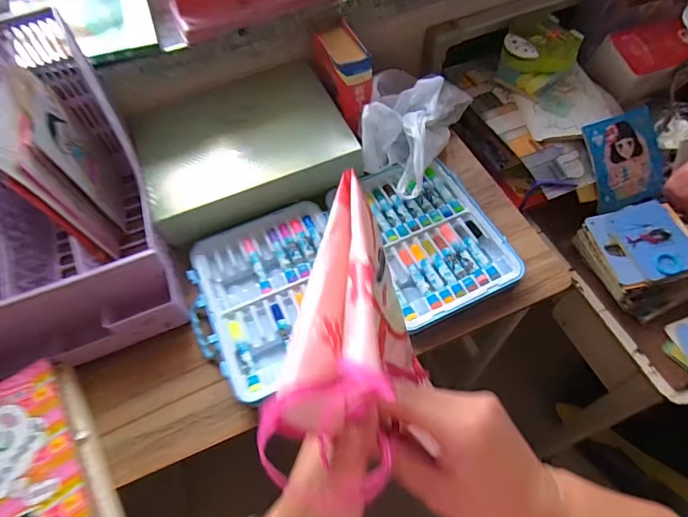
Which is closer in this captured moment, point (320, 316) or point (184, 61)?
point (320, 316)

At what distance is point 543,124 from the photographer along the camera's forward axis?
74.4 cm

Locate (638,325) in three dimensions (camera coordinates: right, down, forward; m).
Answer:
(0.450, 0.103, 0.665)

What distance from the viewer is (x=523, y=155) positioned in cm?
71.8

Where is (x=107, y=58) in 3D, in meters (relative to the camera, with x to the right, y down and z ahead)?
(-0.317, -0.269, 0.585)

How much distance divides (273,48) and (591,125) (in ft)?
1.752

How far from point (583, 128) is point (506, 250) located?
0.312 meters

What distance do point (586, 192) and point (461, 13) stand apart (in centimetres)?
37.3

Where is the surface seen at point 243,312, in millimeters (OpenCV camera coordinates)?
(-127, 68, 547)

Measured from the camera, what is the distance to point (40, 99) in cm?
53.4

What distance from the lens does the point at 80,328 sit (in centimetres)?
55.6

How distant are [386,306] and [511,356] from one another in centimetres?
90.0

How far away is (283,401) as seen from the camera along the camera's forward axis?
0.225m

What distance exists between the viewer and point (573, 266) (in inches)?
28.65

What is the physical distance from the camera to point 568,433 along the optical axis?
1.068 metres

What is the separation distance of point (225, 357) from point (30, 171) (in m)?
0.298

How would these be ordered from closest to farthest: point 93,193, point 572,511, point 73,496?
1. point 572,511
2. point 73,496
3. point 93,193

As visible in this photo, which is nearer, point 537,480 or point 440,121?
point 537,480

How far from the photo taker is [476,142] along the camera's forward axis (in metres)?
0.823

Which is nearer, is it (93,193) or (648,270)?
(93,193)

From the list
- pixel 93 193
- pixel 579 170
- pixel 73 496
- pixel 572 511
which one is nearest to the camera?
pixel 572 511

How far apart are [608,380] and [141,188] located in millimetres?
797

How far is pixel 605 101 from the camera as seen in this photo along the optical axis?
31.15 inches
